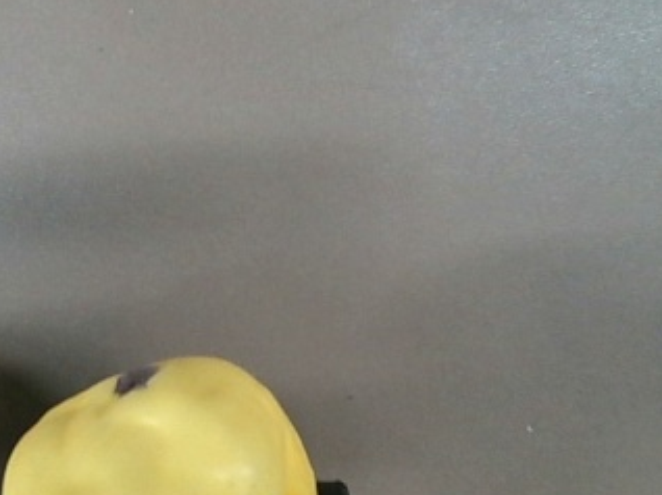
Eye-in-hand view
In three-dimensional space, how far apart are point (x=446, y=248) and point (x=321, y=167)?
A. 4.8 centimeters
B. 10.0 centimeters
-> A
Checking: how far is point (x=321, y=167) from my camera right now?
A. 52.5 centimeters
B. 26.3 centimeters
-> B
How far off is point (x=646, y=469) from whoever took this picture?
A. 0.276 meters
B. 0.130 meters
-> A
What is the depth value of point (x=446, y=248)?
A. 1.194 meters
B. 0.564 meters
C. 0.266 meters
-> C
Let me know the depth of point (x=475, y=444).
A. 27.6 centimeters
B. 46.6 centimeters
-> A
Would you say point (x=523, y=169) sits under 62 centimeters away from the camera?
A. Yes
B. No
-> A
